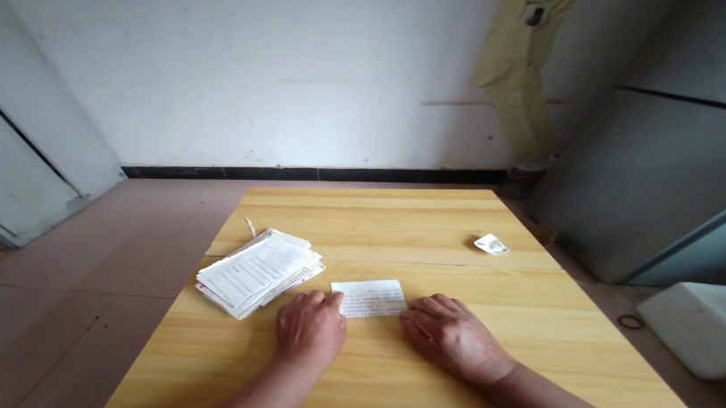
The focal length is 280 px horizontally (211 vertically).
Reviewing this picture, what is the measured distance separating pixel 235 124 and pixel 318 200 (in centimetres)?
119.2

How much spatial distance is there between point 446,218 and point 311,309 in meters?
0.385

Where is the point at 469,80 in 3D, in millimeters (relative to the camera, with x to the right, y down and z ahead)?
(466, -738, 1394)

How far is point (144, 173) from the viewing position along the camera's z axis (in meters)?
1.764

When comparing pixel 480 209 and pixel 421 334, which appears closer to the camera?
pixel 421 334

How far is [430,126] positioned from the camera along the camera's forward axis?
5.102 feet

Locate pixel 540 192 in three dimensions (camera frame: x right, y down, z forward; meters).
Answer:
(0.784, -0.068, 1.423)

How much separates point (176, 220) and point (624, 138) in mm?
1893

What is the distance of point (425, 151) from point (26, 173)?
6.609 ft

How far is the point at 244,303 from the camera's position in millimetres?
348

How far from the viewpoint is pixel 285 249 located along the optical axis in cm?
45.0

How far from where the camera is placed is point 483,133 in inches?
63.12

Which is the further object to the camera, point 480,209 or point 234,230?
point 480,209

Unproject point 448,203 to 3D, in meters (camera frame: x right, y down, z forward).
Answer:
(0.184, 0.000, 0.660)

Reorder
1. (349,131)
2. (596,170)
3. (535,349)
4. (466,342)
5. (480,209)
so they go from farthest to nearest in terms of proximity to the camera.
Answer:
(349,131) → (596,170) → (480,209) → (535,349) → (466,342)

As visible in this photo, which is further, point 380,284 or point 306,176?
point 306,176

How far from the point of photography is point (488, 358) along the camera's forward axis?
0.309 m

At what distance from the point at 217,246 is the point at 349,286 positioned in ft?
0.878

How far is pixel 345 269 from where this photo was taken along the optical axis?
458mm

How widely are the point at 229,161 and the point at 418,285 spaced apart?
158.7 centimetres

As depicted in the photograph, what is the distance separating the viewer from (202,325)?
0.343 m

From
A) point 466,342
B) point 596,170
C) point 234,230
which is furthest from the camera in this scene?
point 596,170

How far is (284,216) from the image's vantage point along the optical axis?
58.5cm
